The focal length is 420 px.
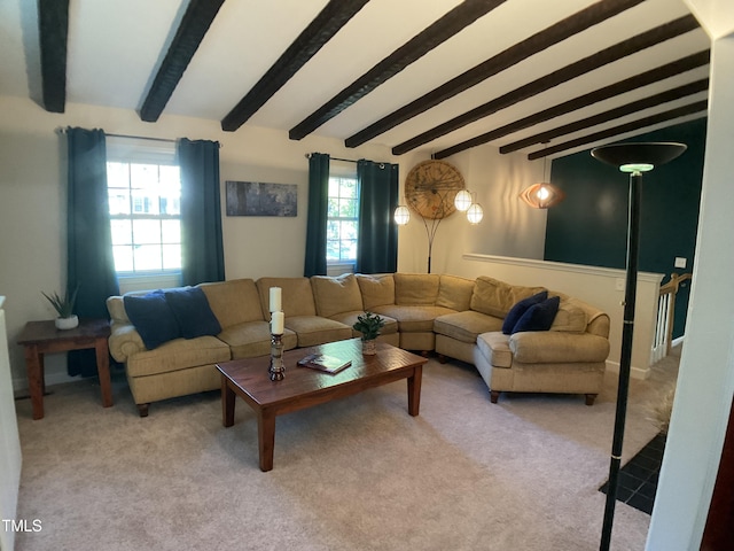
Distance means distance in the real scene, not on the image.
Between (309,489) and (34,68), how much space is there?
3.31 metres

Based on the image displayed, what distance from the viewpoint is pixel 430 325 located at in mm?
4328

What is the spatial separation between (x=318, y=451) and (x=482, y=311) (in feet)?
8.30

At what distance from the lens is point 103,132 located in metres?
3.45

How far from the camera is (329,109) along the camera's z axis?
384 cm

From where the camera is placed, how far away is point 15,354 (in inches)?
134

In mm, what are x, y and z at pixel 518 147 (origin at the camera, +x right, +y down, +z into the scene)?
(2105, -1772, 5766)

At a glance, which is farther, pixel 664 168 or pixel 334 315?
pixel 664 168

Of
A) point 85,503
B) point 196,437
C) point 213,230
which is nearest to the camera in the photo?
point 85,503

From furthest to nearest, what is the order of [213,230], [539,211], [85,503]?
[539,211] → [213,230] → [85,503]

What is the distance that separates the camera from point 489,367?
3406 mm

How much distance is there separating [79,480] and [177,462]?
19.1 inches

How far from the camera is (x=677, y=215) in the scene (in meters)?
5.36

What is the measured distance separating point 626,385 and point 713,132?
36.1 inches

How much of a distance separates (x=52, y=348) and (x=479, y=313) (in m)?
3.76

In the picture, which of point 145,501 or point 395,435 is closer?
point 145,501

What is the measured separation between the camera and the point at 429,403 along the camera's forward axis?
3.33 meters

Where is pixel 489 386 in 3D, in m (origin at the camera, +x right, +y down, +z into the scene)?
(0.99, 0.90, 3.38)

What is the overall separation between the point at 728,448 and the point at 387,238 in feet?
13.8

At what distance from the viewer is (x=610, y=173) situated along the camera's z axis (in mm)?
5996

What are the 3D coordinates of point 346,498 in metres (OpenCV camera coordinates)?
(-0.11, 1.17, 2.18)

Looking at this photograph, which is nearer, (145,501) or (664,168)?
(145,501)

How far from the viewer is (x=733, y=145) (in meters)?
1.19
